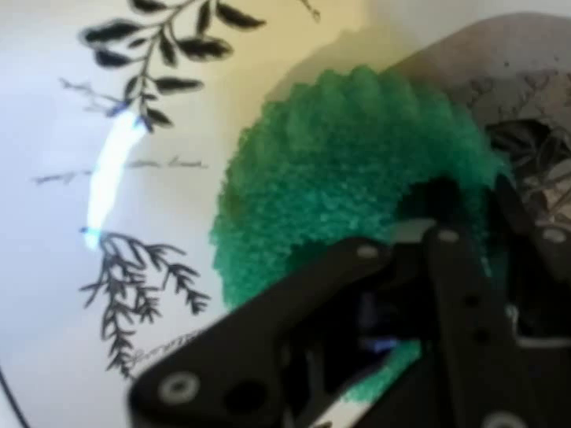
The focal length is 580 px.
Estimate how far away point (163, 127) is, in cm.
18.7
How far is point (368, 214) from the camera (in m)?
0.149
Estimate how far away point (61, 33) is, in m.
0.153
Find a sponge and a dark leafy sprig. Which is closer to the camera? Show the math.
Sponge: at (366, 134), depth ≈ 14.9 cm
Dark leafy sprig: at (142, 41), depth ≈ 16.9 cm
Depths: 14.9 < 16.9
Answer: sponge
